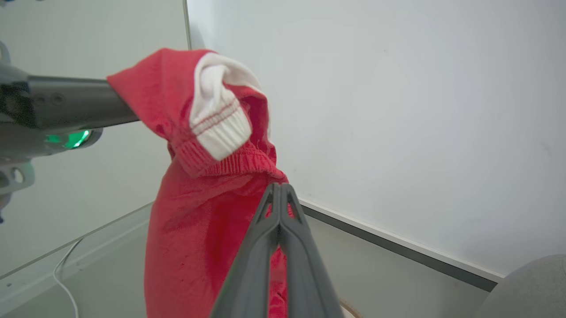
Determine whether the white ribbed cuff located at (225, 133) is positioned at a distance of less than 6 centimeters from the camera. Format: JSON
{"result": false}
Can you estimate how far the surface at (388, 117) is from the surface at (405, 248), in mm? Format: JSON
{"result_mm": 436}
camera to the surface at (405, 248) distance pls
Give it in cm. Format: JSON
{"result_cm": 70.3}
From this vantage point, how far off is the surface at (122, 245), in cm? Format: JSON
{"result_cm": 76.3}
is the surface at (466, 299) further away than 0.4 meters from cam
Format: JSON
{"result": true}
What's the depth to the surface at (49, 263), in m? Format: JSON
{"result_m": 0.614}
